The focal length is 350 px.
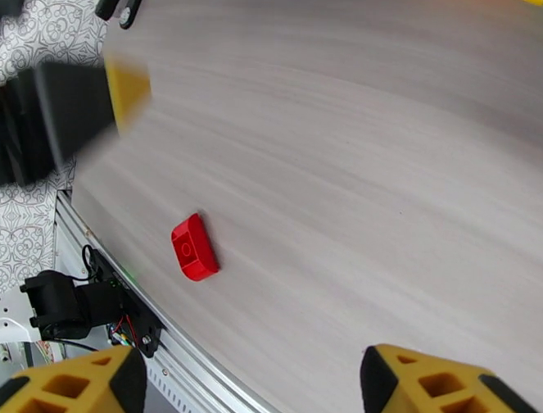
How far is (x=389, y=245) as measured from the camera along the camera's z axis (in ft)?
0.778

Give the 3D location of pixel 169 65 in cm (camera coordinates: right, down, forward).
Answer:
(-12.2, -16.7, 37.7)

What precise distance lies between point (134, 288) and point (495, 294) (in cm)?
42.3

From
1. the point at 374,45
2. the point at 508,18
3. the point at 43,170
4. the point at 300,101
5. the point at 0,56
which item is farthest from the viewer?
the point at 0,56

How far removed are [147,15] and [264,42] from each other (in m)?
0.236

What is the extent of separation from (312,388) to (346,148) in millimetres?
210

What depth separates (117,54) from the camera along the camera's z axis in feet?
1.496

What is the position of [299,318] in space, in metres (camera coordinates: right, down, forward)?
(0.024, 0.095, 0.285)

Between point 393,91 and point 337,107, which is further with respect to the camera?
point 337,107

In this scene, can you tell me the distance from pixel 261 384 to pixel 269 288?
0.108 m

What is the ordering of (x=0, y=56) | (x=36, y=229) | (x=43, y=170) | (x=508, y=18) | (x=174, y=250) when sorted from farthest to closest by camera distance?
(x=36, y=229) → (x=0, y=56) → (x=174, y=250) → (x=508, y=18) → (x=43, y=170)

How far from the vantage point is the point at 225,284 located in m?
0.334

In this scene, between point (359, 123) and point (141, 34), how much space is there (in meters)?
0.350

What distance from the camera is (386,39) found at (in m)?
0.226

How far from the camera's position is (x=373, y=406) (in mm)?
82

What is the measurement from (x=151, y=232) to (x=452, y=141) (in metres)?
0.341

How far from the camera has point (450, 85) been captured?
202 mm

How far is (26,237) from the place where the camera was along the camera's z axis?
592mm

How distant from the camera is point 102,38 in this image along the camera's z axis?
21.86 inches

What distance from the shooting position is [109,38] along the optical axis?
1.568 feet

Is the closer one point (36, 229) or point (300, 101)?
point (300, 101)

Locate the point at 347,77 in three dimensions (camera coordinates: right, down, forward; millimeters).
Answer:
(59, -98, 248)

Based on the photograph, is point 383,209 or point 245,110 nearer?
point 383,209
